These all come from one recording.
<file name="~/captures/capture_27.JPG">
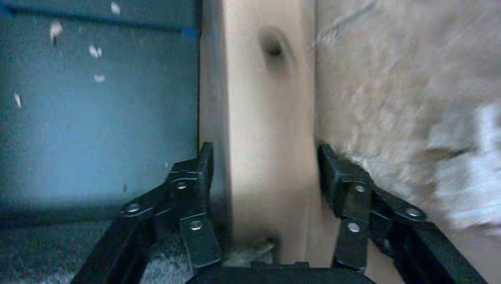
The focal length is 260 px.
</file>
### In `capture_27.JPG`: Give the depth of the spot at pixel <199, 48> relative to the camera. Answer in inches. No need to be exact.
9 inches

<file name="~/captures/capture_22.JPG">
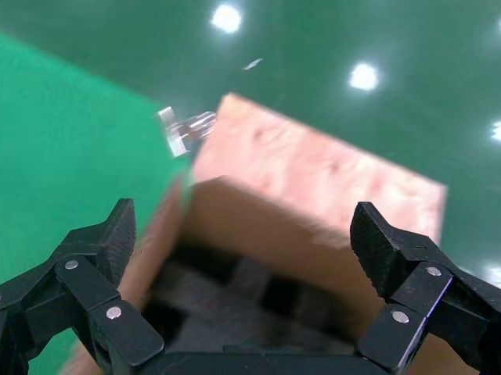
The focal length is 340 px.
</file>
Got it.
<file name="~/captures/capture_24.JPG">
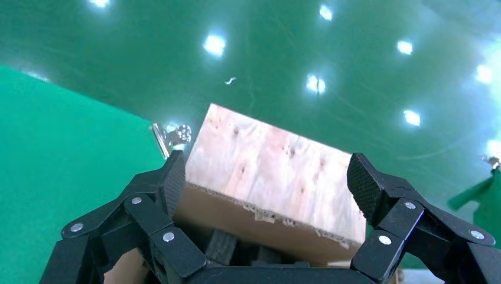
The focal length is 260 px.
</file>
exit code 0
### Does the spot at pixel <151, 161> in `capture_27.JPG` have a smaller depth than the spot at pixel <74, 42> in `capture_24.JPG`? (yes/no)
yes

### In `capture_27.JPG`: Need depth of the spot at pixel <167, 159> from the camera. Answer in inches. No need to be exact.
9 inches

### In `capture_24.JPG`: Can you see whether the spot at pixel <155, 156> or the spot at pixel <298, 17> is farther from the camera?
the spot at pixel <298, 17>

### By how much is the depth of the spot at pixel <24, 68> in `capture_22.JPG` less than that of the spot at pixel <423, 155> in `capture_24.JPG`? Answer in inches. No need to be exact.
7 inches

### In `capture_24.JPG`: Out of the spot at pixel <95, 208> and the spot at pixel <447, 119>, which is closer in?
the spot at pixel <95, 208>

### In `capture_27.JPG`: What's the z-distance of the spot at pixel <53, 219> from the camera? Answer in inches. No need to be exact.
8 inches

